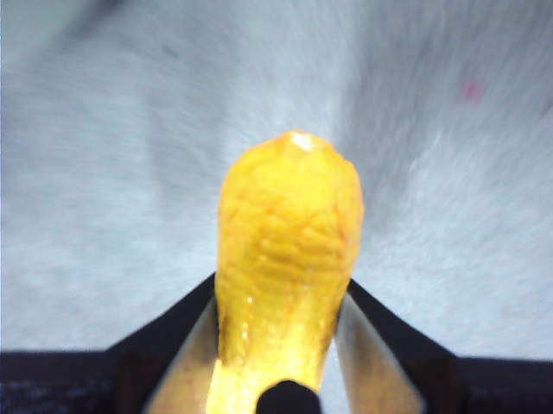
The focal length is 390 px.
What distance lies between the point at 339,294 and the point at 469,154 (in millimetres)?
145

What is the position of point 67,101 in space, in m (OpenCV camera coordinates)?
(-0.132, -0.064, 0.240)

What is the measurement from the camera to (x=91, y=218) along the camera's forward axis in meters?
0.264

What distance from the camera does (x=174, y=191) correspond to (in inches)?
9.75

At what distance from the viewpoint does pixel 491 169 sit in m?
0.211

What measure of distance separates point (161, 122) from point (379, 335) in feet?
0.628

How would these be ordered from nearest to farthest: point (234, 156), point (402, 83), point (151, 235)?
point (402, 83)
point (234, 156)
point (151, 235)

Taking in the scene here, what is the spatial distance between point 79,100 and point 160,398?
0.218 m

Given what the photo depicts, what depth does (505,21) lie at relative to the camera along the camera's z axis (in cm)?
18.8

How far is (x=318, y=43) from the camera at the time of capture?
20.6 cm

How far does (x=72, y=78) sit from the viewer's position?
0.235m

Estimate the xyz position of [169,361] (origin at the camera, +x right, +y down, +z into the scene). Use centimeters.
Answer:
(-2.3, 3.1, 7.8)

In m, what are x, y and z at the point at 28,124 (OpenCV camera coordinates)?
(-0.163, -0.052, 0.250)

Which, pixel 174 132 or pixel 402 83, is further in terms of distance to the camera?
pixel 174 132

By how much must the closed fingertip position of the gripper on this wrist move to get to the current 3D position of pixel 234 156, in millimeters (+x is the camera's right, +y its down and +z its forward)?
(-29, -56, 100)

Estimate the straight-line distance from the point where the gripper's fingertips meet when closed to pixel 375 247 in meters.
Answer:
0.116

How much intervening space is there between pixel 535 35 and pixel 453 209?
9.4 centimetres

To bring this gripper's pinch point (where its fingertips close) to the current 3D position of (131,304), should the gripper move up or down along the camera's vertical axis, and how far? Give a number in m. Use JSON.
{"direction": "down", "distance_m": 0.045}

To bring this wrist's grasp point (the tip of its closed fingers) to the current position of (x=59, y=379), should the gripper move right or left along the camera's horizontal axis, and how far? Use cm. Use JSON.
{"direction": "left", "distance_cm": 3.0}

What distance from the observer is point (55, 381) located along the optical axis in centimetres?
5.3

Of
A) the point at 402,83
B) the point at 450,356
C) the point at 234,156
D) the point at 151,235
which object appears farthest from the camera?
the point at 151,235

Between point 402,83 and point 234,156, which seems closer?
point 402,83

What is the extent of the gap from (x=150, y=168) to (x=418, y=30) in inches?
6.75

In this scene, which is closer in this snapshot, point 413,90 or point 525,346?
point 413,90

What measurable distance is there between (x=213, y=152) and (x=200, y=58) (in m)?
0.053

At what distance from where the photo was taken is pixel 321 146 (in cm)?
10.4

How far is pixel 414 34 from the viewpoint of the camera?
19.7 cm
